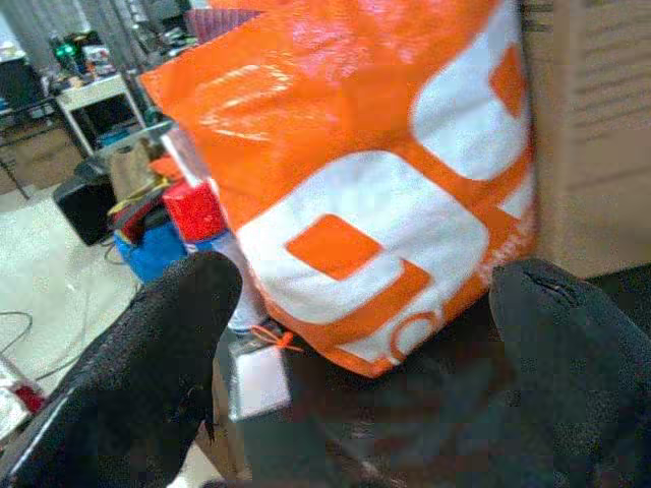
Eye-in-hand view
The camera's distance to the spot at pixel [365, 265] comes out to 338 mm.
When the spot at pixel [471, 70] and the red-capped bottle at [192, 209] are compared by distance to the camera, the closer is the spot at pixel [471, 70].
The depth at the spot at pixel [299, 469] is 360 mm.
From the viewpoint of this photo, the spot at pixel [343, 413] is 392 mm away.
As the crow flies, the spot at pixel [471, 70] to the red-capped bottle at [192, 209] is 258 mm.
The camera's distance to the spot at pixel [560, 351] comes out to 75 mm.
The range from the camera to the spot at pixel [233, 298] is 98 mm.
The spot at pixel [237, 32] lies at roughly 262 mm from the camera.
